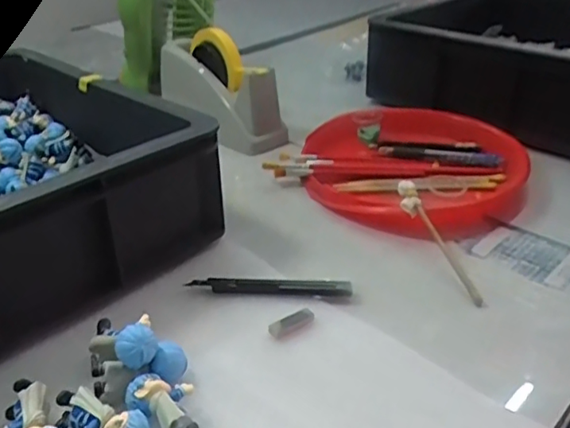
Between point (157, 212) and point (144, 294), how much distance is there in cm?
10.4

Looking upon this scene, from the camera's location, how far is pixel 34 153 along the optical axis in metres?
0.637

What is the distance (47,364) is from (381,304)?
264 millimetres

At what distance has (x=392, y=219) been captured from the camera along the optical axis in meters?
0.576

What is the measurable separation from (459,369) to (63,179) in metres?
0.315

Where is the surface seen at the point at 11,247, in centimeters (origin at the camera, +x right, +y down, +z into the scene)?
(-19.3, 2.4, 40.7)

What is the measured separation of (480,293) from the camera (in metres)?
0.496

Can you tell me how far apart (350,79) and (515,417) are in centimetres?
72.3

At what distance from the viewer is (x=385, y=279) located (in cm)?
50.6

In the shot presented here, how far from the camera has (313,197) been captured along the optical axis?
2.110 feet

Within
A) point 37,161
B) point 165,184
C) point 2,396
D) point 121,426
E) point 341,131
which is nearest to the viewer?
point 121,426

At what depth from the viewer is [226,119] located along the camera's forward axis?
0.778m

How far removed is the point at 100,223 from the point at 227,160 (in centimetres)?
37.0

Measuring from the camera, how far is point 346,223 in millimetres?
604

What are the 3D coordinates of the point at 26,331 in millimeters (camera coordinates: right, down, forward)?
(-196, 89, 439)

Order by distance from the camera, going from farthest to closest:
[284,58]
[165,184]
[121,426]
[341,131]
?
[284,58]
[341,131]
[165,184]
[121,426]

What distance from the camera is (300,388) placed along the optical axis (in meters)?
0.403

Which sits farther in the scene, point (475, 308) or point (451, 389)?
point (475, 308)

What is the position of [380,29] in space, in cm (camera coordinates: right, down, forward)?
(13.5, -26.1, 82.3)

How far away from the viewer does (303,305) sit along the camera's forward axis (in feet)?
1.559

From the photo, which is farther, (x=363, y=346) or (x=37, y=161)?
(x=37, y=161)

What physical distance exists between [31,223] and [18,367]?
0.352 ft

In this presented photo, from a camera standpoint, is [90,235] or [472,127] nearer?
[90,235]
